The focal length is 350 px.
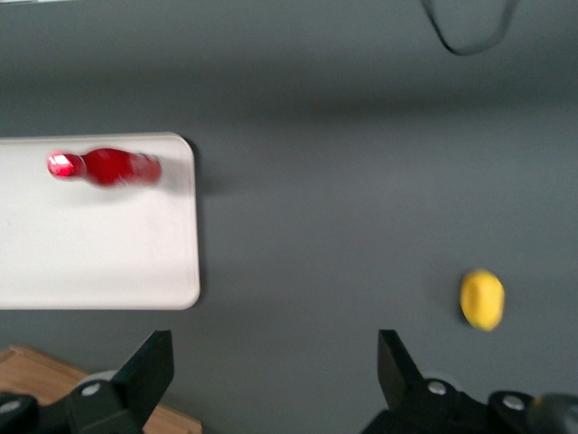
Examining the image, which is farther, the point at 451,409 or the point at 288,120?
the point at 288,120

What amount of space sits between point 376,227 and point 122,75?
451 mm

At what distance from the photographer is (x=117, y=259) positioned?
0.548 metres

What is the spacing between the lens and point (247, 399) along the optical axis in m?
0.558

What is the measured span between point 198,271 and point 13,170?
13.11 inches

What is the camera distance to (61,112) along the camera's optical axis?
0.534 m

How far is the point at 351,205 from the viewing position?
1.731 feet

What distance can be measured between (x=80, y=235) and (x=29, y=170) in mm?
130

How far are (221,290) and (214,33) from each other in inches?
15.42

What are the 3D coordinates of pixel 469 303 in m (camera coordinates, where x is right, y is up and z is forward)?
(0.259, -0.126, 0.508)

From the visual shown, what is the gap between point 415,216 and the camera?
525mm

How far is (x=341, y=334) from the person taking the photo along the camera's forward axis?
0.543m

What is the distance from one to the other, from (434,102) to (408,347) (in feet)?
1.232

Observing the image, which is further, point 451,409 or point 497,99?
point 497,99

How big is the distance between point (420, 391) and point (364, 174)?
450 millimetres

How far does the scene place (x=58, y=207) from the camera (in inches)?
21.48

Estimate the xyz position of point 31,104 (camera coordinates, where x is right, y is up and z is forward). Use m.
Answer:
(-0.407, 0.176, 0.535)

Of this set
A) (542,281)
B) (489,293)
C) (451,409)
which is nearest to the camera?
(451,409)

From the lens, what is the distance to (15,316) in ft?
1.847

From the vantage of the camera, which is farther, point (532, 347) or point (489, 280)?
point (532, 347)

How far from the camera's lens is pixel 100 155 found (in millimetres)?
388

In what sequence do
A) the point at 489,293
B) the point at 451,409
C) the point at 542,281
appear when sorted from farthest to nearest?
1. the point at 542,281
2. the point at 489,293
3. the point at 451,409

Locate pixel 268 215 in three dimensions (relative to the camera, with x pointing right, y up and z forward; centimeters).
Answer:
(-3.7, 0.3, 53.4)
